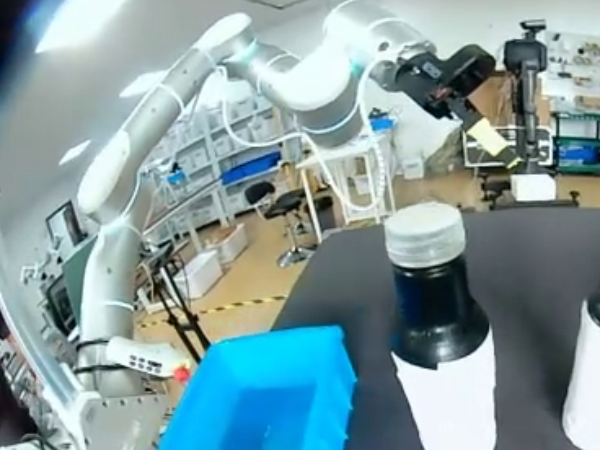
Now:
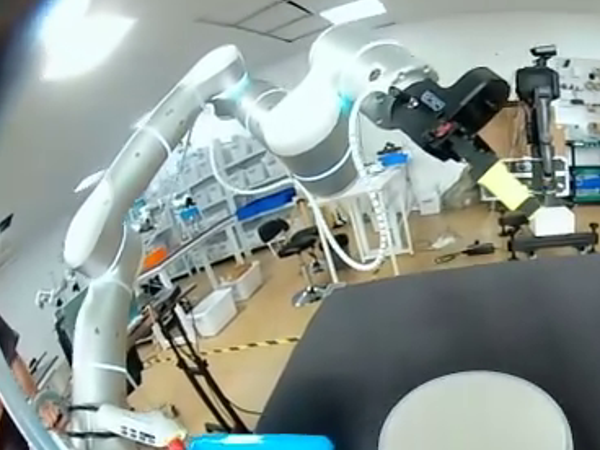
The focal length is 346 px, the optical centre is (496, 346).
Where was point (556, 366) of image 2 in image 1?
[528, 290]
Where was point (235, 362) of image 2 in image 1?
[221, 322]
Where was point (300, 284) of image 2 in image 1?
[285, 245]
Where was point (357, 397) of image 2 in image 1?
[356, 314]
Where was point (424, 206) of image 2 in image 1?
[408, 170]
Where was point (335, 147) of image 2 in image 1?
[343, 105]
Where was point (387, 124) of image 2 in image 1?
[391, 87]
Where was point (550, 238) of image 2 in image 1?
[531, 203]
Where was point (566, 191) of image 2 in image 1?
[549, 160]
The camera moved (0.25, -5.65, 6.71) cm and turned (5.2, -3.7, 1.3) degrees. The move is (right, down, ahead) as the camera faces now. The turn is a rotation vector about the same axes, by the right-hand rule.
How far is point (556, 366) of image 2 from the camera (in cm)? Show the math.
Match in image 1: (528, 290)
Lens distortion: small
Corrected for the turn = (528, 290) rotated by (-5.2, 3.7, -1.3) degrees = (549, 321)
Parallax in y = 321 - 366 = -45 px
Pixels from centre = 321 - 346 = -25 px
Depth = (focal length * move down - pixels from centre * move ahead) / parallax = (346 * (-5.65) - (-25) * 6.71) / (-45) = (-1954.9 - (-167.75)) / (-45) = -1787.15 / (-45) = 39.7 cm
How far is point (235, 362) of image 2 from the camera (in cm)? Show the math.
Match in image 1: (221, 322)
Lens distortion: too large to triangulate
Depth: about 167.4 cm
